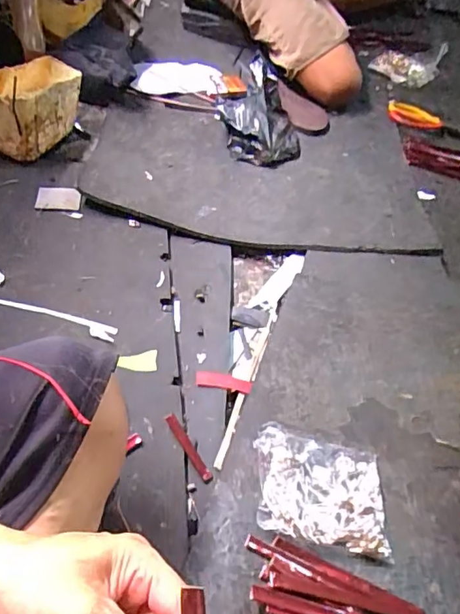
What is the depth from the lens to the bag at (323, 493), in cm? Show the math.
Edges: (265, 424), (392, 563)
Physical size parallel to the image plane ≈ 20.7 cm
Size in pixels = sqrt((392 - 265)^2 + (563 - 424)^2) = 188 px
Focal length ≈ 510 px
Distance = focal length * physical size / size in pixels = 510 * 20.7 / 188 = 56.2 cm
